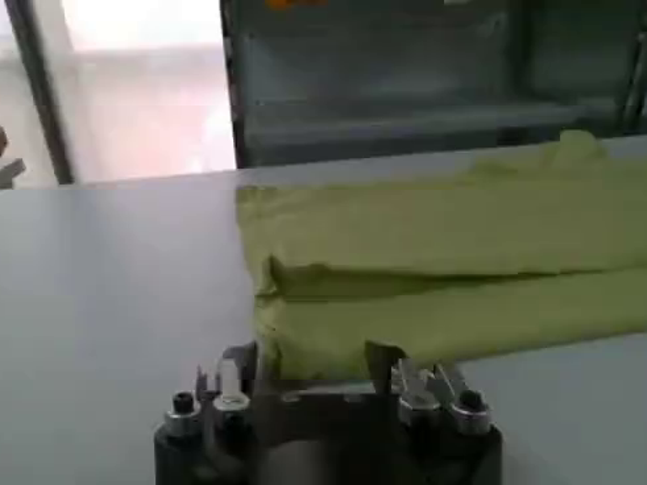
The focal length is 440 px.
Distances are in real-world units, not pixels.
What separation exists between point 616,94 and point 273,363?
1.271 meters

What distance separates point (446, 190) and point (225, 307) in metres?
0.280

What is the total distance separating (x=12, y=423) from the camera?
0.622ft

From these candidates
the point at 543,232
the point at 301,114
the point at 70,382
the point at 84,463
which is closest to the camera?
the point at 84,463

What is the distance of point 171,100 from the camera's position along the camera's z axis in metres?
1.555

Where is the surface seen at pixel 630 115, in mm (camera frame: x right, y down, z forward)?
(751, -312, 1130)

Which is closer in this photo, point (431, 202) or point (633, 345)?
point (633, 345)

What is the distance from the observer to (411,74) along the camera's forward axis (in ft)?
4.782

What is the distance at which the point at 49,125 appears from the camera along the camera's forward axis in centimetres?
151.9

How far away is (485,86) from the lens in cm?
152.0

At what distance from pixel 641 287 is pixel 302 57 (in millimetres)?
1271

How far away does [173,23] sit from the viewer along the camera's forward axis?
4.764 feet

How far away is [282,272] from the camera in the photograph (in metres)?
0.292

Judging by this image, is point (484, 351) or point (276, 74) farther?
point (276, 74)

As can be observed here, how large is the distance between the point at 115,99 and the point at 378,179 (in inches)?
54.97

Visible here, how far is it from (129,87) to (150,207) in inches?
51.33

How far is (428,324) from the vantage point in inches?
10.02

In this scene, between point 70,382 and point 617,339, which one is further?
point 617,339

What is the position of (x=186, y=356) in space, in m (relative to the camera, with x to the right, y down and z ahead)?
(-0.076, 0.063, 0.234)

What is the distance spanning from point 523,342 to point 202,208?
318 mm

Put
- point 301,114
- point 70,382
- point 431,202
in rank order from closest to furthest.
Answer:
point 70,382
point 431,202
point 301,114

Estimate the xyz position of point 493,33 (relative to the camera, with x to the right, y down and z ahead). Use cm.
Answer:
(54.4, -67.3, 145.0)

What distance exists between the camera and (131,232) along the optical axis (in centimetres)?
39.1
